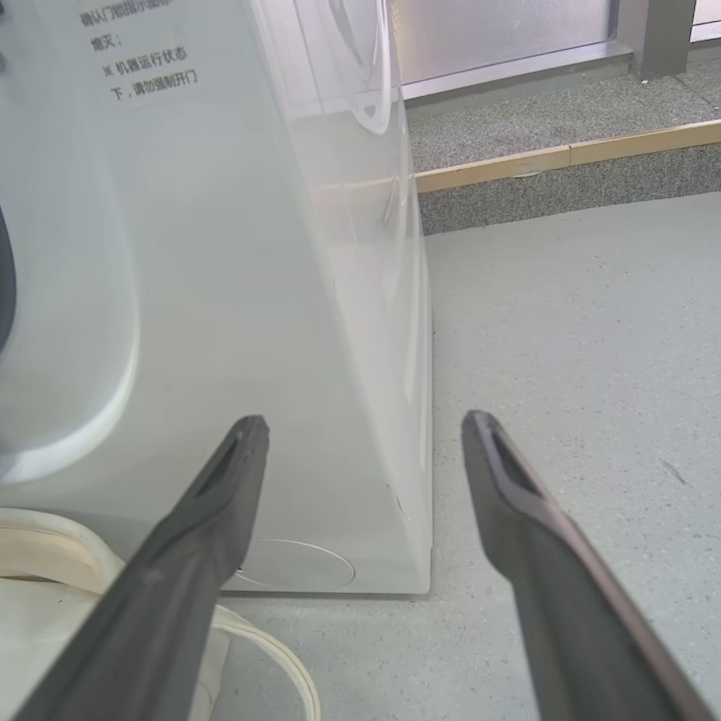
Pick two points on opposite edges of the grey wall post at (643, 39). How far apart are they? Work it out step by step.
Actual span ≈ 12.6 cm
Endpoints: (618, 39), (689, 39)
Apparent span = 689 - 618 = 71 px
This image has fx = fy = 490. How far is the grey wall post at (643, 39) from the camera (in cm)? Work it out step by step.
Depth = focal length * actual span / apparent span = 490 * 12.6 / 71 = 87.0 cm
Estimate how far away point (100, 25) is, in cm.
13.8
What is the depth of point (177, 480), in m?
0.32
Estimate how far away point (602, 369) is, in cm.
61.5
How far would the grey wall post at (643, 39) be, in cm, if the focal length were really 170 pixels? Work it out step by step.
Depth = focal length * actual span / apparent span = 170 * 12.6 / 71 = 30.2 cm
